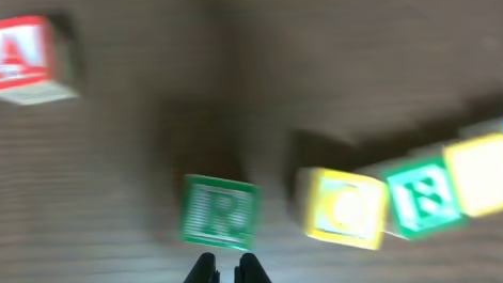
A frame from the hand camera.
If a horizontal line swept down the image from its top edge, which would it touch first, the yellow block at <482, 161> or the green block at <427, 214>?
The yellow block
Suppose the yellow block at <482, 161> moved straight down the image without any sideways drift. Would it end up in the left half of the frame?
No
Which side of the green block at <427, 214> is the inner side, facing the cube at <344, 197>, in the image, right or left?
Left
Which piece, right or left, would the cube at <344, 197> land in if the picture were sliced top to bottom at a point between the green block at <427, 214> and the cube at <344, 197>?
Left
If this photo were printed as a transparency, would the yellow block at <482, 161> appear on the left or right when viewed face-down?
Left
